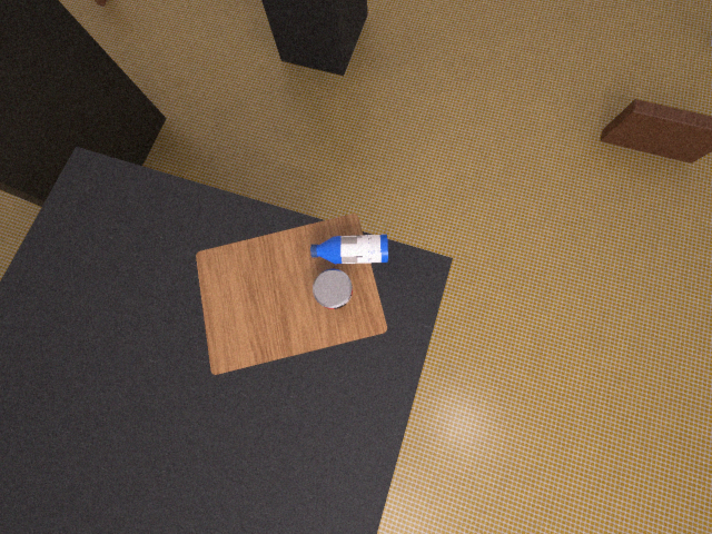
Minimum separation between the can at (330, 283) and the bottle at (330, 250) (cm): 1.2
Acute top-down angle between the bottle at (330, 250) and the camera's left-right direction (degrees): 1
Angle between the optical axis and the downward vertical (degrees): 13
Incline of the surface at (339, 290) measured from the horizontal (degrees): 0
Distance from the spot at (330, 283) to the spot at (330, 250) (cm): 6.9
